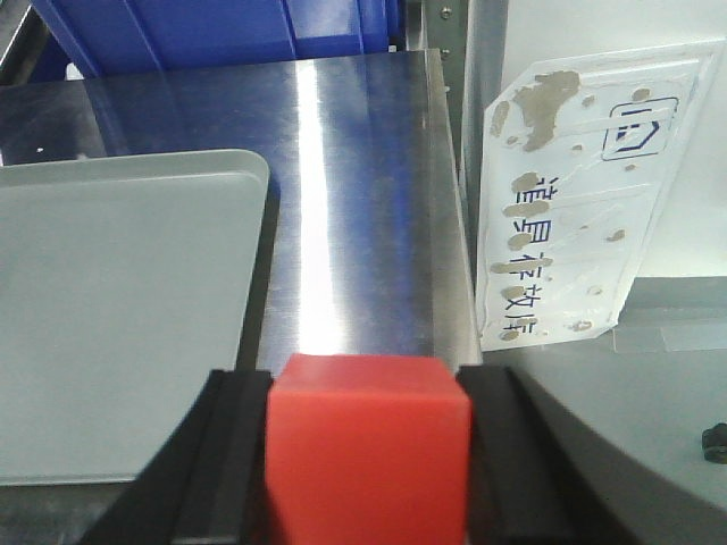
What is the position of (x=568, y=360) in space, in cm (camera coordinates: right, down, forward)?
(42.7, 22.3, 117.6)

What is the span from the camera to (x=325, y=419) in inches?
3.55

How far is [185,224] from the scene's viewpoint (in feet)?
1.30

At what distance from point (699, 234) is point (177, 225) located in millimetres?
945

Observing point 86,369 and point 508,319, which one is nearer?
point 86,369

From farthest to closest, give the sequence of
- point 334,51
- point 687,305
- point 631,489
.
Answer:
point 687,305, point 334,51, point 631,489

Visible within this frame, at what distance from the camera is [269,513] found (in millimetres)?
91

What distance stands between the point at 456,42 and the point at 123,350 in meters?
0.51

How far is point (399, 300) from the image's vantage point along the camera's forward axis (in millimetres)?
342

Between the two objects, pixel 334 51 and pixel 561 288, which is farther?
pixel 561 288

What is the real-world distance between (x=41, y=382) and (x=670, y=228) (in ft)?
3.24

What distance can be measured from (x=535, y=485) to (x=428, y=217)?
306 millimetres

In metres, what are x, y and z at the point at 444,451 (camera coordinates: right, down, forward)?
(0.013, 0.032, 0.092)

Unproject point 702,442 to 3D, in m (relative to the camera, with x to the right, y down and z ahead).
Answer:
(0.612, 0.341, 1.023)

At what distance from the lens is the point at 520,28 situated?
2.378 feet

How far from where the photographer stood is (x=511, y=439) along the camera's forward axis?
0.09m

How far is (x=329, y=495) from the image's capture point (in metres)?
0.09

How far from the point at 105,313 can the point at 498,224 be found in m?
0.70

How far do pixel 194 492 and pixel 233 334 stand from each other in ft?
0.86

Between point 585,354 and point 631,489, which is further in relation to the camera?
point 585,354

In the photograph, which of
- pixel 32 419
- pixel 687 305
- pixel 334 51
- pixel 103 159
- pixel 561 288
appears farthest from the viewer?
pixel 687 305

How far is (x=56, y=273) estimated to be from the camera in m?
0.38

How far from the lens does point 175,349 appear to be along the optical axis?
33.2 centimetres
